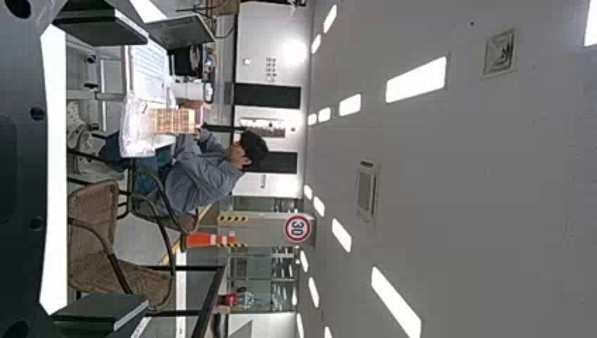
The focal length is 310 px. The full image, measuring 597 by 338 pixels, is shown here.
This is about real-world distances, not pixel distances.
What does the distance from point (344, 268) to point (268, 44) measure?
572.0 cm

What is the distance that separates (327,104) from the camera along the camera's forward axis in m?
7.067

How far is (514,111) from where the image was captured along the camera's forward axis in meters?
1.907

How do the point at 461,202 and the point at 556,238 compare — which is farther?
the point at 461,202

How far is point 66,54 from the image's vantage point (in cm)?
178.8

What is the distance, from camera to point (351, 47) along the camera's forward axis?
5.383m

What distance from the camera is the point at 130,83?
1053 mm

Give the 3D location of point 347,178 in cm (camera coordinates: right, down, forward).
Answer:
(79.5, 18.8, 549.1)

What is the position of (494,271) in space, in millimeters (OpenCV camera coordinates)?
(1303, 702, 2055)

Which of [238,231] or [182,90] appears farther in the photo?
[238,231]

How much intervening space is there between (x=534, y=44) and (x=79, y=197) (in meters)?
2.485

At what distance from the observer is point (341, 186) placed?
5.813 meters

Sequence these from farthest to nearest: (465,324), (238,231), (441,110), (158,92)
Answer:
1. (238,231)
2. (441,110)
3. (465,324)
4. (158,92)

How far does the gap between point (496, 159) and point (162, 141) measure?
2.062 m

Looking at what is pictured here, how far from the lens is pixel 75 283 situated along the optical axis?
1.245 metres

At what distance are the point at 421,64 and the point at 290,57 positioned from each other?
5459mm

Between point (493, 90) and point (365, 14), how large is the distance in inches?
125.91

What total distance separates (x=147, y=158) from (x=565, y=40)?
7.755 feet

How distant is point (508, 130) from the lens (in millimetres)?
1954

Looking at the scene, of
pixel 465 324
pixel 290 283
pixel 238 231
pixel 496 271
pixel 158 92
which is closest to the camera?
pixel 158 92

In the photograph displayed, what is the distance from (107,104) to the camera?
2266 mm

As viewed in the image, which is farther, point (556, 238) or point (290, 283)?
point (290, 283)

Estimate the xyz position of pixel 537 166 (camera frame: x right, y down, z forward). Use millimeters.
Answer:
(1352, -5, 1747)
